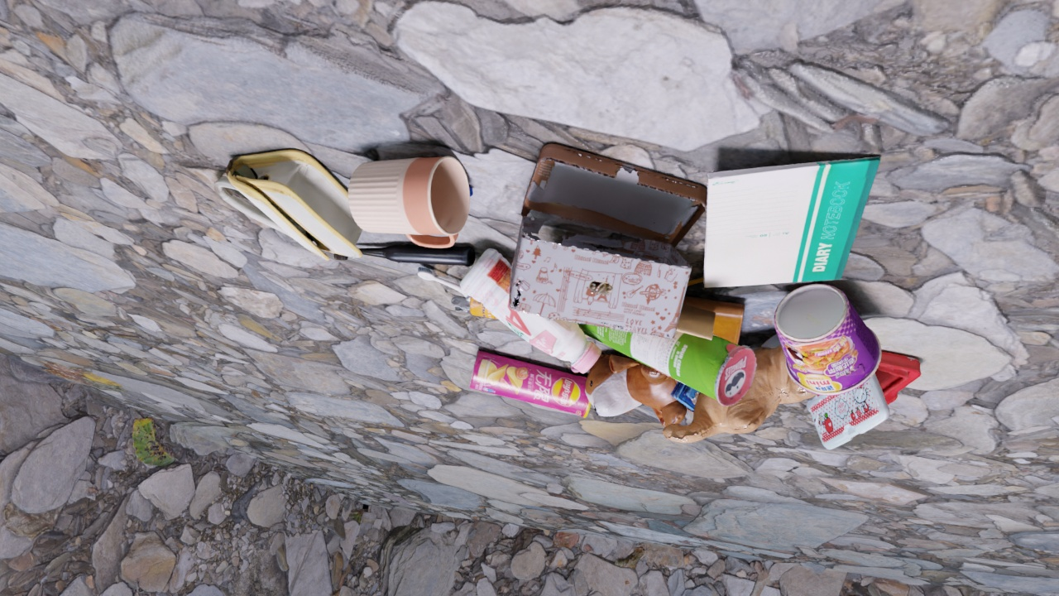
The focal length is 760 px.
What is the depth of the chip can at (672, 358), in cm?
92.5
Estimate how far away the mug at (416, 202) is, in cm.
82.9
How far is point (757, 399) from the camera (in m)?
0.966
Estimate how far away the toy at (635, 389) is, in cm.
117.4
